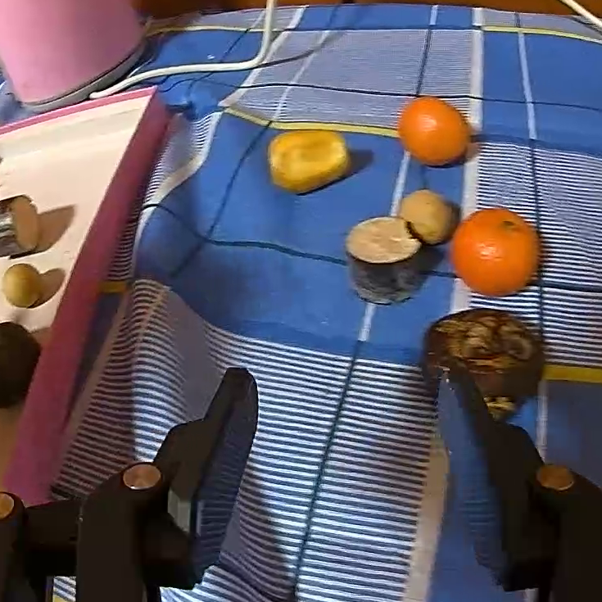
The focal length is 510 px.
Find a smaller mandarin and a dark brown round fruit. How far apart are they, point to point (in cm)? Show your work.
Smaller mandarin: pixel (432, 130), depth ≈ 26.7 cm
Dark brown round fruit: pixel (0, 359), depth ≈ 18.5 cm
Gap across the image ≈ 23.4 cm
Depth gap = 26.7 - 18.5 = 8.2 cm
Total distance = √(gap across the image² + depth gap²) = √(23.4² + 8.2²) = 24.8 cm
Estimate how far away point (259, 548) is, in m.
0.15
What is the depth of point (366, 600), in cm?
13.4
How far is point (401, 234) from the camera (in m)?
0.22
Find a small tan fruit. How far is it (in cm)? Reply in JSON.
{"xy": [432, 219], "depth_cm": 23.5}
